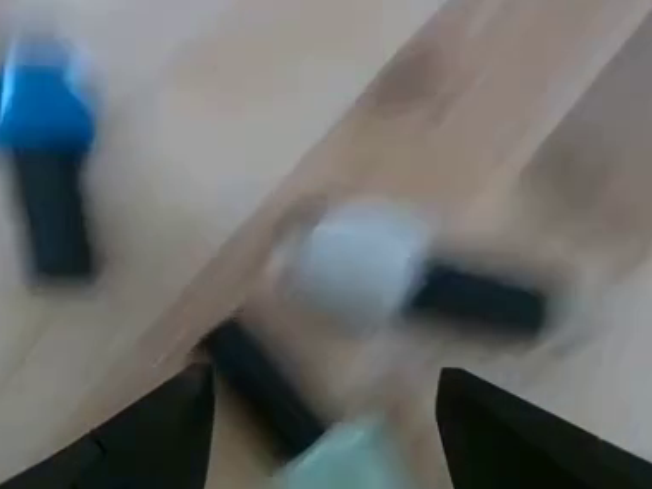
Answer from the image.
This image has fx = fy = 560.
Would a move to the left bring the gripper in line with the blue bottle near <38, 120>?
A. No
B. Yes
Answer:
B. Yes
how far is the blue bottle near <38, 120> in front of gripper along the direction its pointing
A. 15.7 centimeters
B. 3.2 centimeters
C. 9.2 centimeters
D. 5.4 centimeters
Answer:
B. 3.2 centimeters
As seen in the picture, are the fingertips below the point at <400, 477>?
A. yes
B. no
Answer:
B. no
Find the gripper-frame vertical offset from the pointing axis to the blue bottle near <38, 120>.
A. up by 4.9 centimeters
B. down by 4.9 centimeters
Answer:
A. up by 4.9 centimeters
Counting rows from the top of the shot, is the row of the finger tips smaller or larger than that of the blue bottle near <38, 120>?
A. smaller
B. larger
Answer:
B. larger
